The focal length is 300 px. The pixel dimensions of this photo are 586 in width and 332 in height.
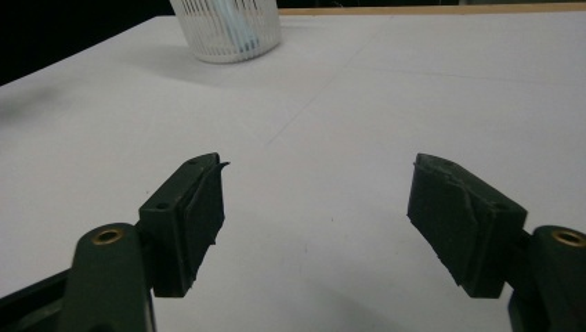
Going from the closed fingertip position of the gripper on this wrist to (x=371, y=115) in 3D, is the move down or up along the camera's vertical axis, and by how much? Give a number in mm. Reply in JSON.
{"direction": "up", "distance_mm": 45}

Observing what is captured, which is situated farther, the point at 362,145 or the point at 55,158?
the point at 55,158

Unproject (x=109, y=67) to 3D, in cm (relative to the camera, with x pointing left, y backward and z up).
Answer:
(26.5, -43.3, 14.3)

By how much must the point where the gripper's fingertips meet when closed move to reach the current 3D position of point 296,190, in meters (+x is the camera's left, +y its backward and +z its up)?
(0.006, -0.073, -0.008)

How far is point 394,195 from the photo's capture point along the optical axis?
0.555 feet

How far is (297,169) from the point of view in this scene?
0.20 metres

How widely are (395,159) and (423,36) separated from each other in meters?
0.20

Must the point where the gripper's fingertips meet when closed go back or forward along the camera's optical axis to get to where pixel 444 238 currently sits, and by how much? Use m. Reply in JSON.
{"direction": "back", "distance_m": 0.030}

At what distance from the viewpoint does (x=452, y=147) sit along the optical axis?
0.618ft

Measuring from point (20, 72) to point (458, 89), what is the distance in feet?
2.31

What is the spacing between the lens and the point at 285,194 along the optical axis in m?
0.18

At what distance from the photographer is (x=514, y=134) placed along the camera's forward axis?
0.19m

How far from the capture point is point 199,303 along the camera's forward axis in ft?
0.47

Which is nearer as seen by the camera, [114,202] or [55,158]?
[114,202]

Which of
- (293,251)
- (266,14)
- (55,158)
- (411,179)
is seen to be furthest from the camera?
(266,14)

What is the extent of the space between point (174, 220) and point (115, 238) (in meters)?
0.01

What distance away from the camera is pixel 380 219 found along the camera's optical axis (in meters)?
0.16

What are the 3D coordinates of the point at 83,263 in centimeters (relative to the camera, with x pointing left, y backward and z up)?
(4.1, -5.8, -1.9)

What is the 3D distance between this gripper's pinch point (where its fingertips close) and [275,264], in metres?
0.06

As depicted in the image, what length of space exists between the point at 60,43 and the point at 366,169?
69.1cm

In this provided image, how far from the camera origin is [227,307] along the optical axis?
0.14 metres

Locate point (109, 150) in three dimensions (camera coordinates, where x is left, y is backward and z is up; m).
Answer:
(0.159, -0.260, 0.014)

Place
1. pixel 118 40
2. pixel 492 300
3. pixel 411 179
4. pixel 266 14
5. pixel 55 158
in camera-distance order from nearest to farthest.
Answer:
pixel 492 300 < pixel 411 179 < pixel 55 158 < pixel 266 14 < pixel 118 40

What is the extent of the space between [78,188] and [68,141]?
8.8 cm

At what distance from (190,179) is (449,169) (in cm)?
7.3

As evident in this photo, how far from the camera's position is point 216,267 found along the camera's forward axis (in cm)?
15.5

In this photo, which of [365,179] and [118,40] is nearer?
[365,179]
